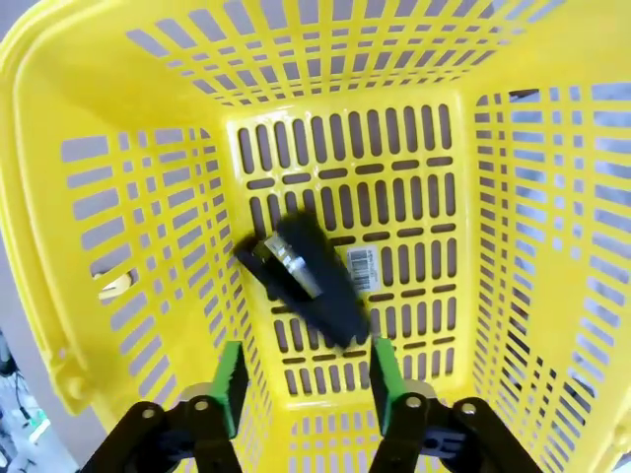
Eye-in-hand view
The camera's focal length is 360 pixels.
Along the camera's viewing axis, pixel column 277, row 245 is 0.241 meters out.
Pixel column 433, row 105 and pixel column 397, row 87 sit about 0.029 meters from each other.
distance from pixel column 245, row 215 to pixel column 437, row 362 is roughly 0.203 meters
Seen from the camera, pixel column 437, row 362 lies at a depth of 0.289 meters.
